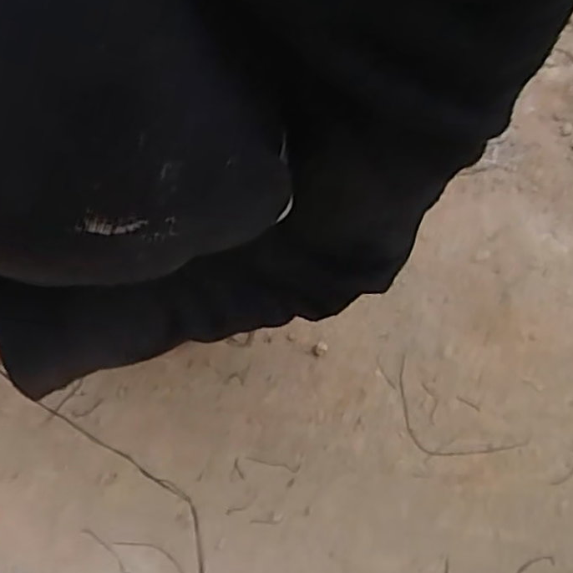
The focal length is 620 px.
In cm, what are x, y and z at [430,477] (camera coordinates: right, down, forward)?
(9.3, 12.3, 39.8)

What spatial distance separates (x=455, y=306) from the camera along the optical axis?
0.463 metres

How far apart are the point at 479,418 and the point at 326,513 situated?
120mm

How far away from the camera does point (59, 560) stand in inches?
15.09

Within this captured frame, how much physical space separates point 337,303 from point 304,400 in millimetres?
122

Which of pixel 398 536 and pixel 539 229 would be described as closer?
pixel 398 536

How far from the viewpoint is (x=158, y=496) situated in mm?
394

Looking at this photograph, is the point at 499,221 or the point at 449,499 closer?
the point at 449,499

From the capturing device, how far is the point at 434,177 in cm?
26.9

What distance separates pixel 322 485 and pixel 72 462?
6.63 inches

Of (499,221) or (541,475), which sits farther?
(499,221)

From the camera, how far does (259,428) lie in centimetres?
42.1

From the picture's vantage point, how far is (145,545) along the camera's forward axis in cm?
38.1

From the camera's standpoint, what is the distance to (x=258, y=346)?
0.450m

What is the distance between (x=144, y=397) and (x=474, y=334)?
0.788 ft

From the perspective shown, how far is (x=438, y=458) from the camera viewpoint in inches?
15.91

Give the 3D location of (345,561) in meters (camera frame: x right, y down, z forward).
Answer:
(0.036, 0.168, 0.374)

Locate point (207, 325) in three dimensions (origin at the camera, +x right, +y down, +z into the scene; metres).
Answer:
(-0.039, 0.019, 0.301)

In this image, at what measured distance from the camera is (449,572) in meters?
0.368

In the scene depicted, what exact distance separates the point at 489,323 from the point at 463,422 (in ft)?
0.262

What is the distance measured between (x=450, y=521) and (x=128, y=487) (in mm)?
206
